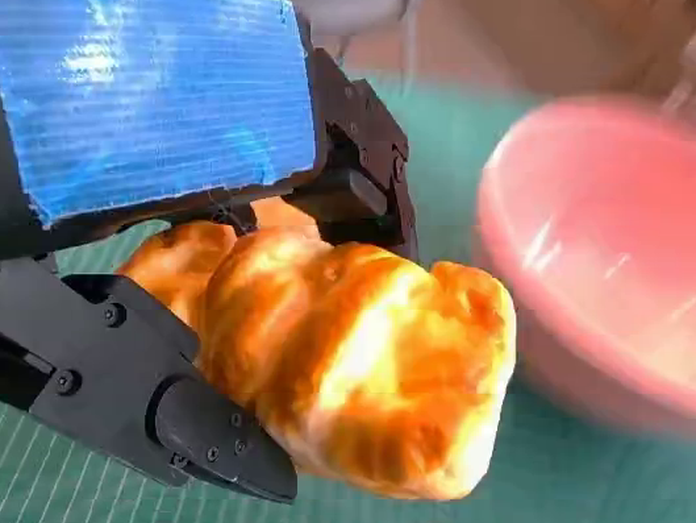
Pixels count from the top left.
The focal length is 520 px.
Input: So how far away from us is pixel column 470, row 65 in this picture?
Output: ~6.0 feet
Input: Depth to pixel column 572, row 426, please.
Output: ~0.9 feet
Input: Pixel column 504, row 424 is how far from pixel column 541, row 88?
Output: ~5.8 feet
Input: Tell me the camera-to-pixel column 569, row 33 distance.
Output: ~6.8 feet
